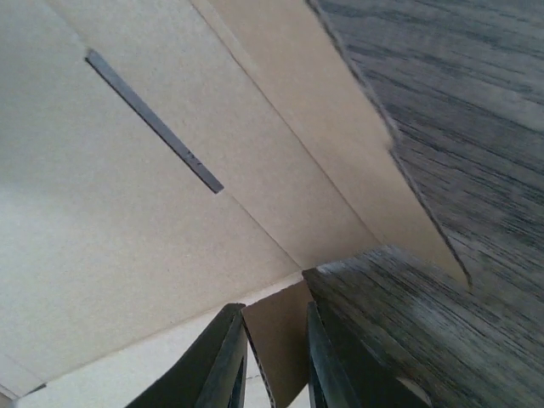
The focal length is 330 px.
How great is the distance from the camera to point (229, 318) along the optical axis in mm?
82

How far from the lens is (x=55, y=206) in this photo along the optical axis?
173 millimetres

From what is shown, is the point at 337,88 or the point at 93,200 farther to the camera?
the point at 93,200

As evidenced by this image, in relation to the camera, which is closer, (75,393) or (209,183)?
(209,183)

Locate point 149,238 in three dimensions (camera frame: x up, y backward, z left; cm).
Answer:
(-1.6, -15.8, 5.8)

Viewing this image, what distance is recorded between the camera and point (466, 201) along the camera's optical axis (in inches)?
3.76

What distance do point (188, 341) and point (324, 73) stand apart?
0.424ft

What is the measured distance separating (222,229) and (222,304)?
3.3cm

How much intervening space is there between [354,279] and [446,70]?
0.072 m

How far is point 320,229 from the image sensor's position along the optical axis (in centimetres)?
12.1

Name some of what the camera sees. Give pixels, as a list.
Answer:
- slit (153, 119)

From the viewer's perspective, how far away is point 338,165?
116 millimetres

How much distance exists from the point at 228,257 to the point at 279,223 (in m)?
0.028

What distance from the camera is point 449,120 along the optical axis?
3.95 inches

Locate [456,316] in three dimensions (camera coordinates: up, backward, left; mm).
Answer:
(-32, -94, -53)

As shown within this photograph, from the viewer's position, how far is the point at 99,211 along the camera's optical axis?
0.547 feet

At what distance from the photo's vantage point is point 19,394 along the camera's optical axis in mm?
227

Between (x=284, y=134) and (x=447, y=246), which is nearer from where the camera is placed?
(x=447, y=246)
